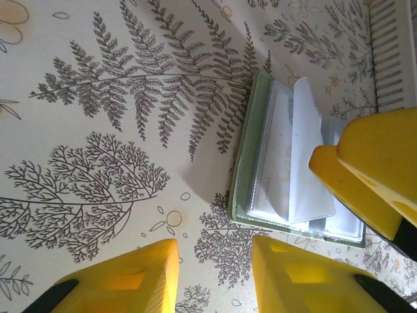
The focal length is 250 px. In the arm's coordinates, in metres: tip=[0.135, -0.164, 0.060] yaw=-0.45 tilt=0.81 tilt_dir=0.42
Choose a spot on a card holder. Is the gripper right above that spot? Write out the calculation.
Card holder: at (251, 163)
Where the gripper would land: (162, 232)
Offset right in the image ≈ 0.062 m
Offset up in the image ≈ 0.040 m
Image right, in the arm's axes = (cos(yaw), sin(yaw)) = (cos(-0.45), sin(-0.45)) = (0.900, -0.435)
Image up, in the arm's axes = (-sin(yaw), cos(yaw)) = (0.435, 0.900)
Move = offset right * image right + offset up * image up = 0.062 * (0.900, -0.435) + 0.040 * (0.435, 0.900) = (0.073, 0.009) m
Target = tip + move = (0.135, -0.164) + (0.073, 0.009) = (0.208, -0.155) m
Length of the move = sqrt(0.073^2 + 0.009^2) = 0.074 m
Lined up (within 0.02 m)? 0.074 >= 0.02, so no
